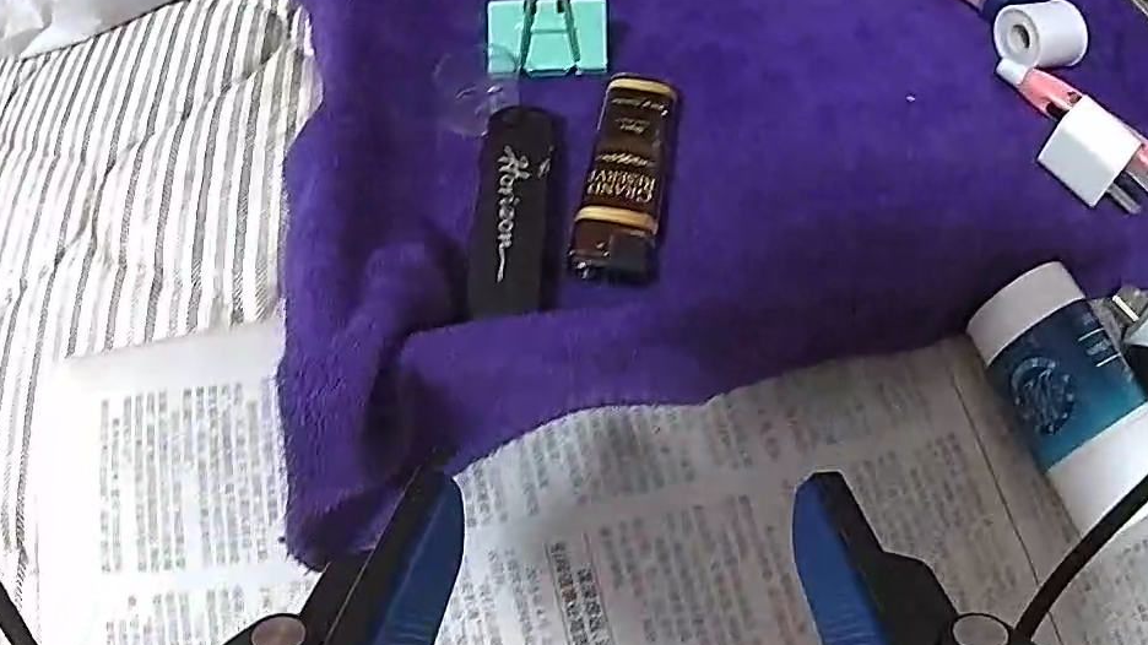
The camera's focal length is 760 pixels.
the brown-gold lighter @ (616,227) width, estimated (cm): 2.3
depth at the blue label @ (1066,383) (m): 0.170
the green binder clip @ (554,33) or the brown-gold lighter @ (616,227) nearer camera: brown-gold lighter
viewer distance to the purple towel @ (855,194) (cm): 22.9
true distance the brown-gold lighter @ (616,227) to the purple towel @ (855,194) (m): 0.079
